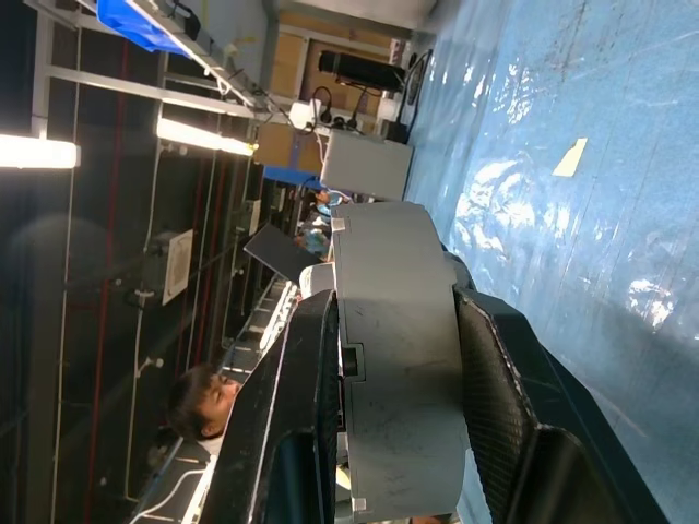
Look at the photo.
The range from the camera to the point at (323, 352) is 7.0 cm.
In the comparison between the point at (428, 428) and the point at (596, 72), the closer to the camera is the point at (428, 428).
From the lens, the point at (528, 245) is about 19.8 cm away.
The depth of the point at (651, 73) is 13.7 cm.
In this image, the point at (624, 352) is behind the point at (353, 366) by roughly 4.2 cm.
Measured point to point, the point at (353, 366) and the point at (651, 73) are 13.6 cm apart.
